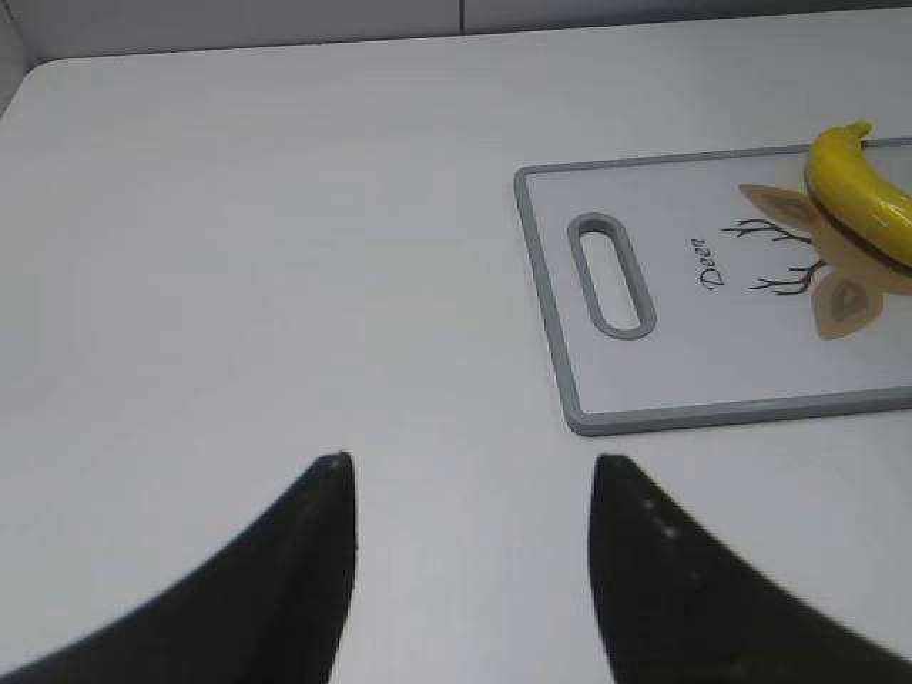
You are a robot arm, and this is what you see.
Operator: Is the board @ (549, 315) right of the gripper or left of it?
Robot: Right
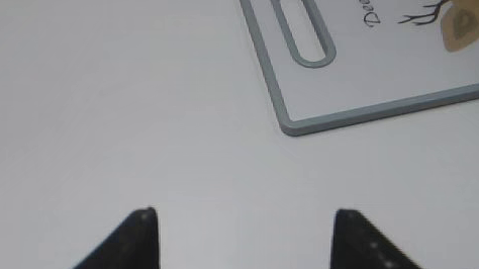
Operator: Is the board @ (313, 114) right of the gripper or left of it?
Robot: Right
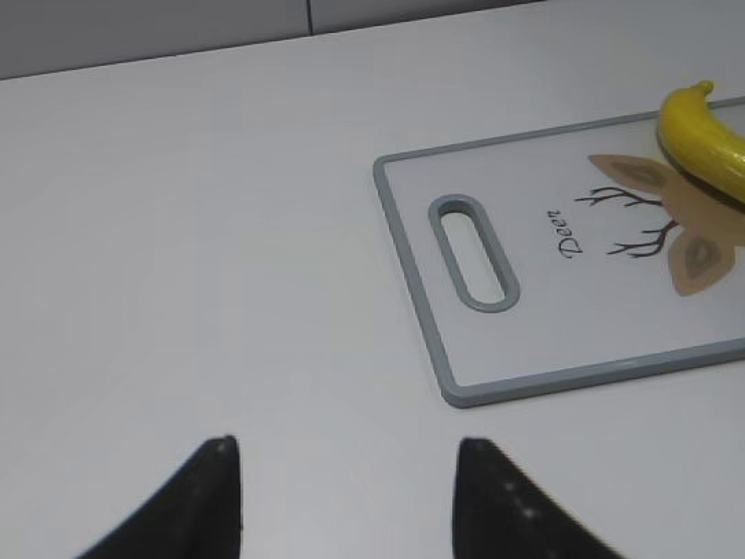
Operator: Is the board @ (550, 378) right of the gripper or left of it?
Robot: Right
